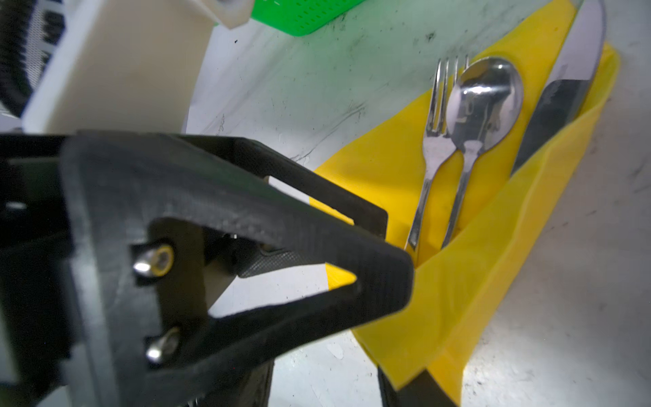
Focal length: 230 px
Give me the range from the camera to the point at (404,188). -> 16.2 cm
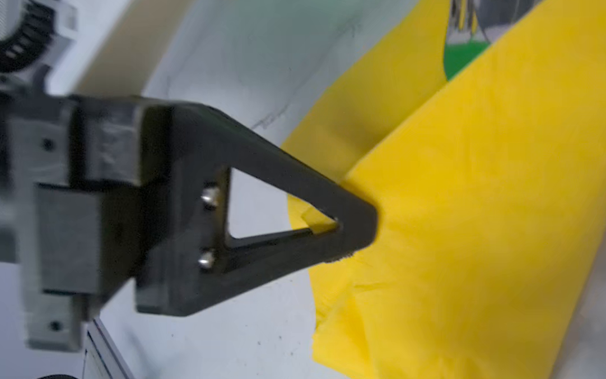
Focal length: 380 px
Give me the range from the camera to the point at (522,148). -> 11.3 cm
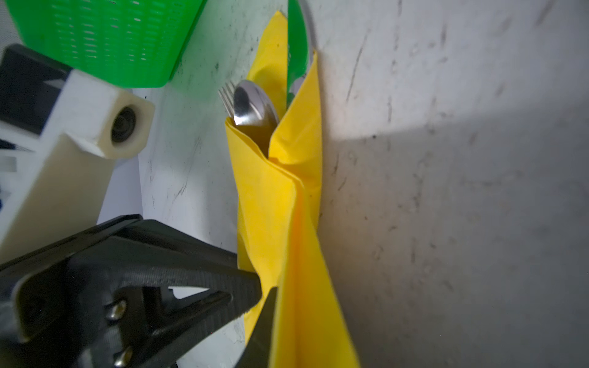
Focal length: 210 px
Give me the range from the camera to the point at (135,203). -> 55.5 cm
